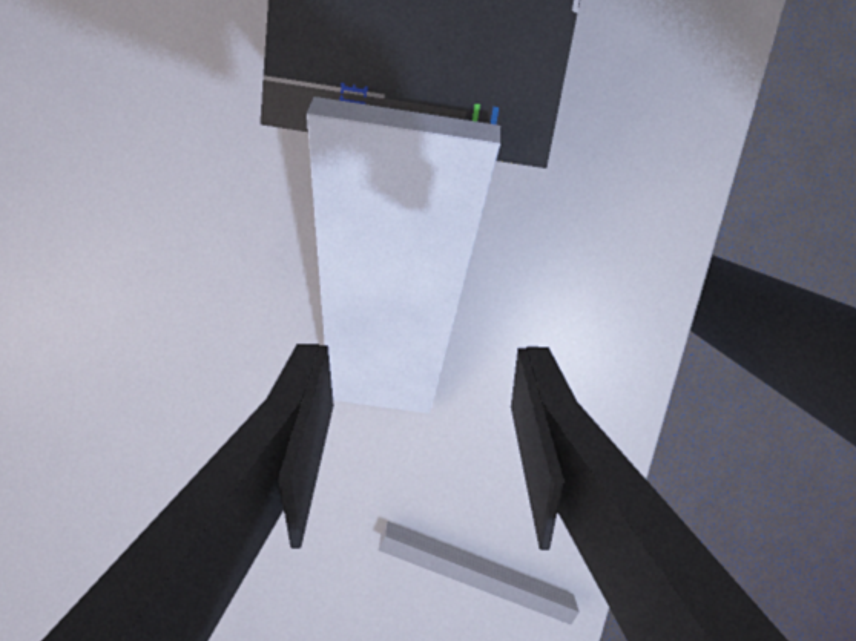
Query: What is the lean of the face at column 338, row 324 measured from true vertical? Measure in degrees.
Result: 53
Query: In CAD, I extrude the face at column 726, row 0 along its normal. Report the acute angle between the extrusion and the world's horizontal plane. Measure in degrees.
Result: 90
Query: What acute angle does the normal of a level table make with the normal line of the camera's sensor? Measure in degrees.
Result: 18
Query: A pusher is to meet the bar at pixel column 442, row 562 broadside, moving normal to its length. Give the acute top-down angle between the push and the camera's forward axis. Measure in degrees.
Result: 24
